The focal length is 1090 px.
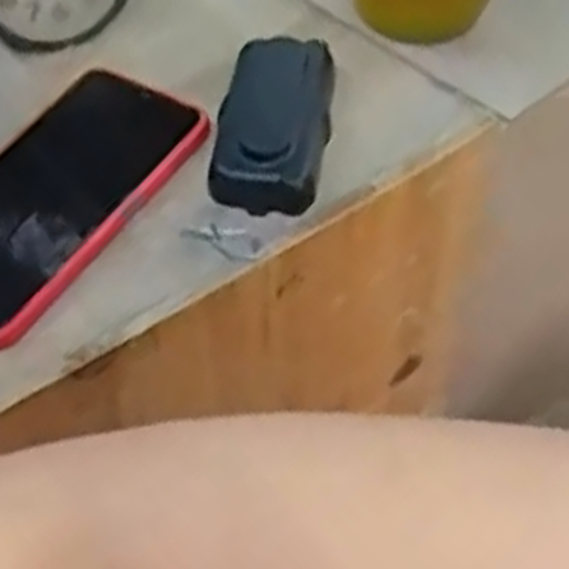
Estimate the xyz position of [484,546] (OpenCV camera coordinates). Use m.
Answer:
(0.046, 0.061, 0.259)

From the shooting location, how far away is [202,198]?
1.694ft

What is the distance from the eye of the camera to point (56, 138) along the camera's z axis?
1.690ft

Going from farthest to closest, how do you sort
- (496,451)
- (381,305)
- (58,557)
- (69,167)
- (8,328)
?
(381,305) > (69,167) > (8,328) > (496,451) > (58,557)

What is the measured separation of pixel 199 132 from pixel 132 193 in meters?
0.05

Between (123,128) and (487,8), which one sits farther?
(487,8)

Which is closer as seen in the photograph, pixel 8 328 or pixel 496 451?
pixel 496 451

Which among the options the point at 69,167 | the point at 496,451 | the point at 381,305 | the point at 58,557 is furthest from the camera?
the point at 381,305

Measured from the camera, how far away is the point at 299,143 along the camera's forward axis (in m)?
0.51

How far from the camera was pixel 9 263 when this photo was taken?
18.37 inches

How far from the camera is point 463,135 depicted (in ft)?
1.71

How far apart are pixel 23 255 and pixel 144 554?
0.25 meters

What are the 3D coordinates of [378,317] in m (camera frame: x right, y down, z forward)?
(0.048, 0.017, 0.570)

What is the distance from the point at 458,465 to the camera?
27.6 cm

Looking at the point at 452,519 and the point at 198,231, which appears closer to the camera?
the point at 452,519

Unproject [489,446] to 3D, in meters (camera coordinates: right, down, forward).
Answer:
(0.052, 0.042, 0.288)

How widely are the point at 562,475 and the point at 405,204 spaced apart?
0.26 m

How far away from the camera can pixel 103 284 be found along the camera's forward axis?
1.602 feet

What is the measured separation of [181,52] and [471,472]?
40.1 cm

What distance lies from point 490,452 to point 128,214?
0.26 meters

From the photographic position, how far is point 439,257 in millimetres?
574

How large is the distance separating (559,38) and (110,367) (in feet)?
0.99

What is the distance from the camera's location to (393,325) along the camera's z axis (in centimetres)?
58.3
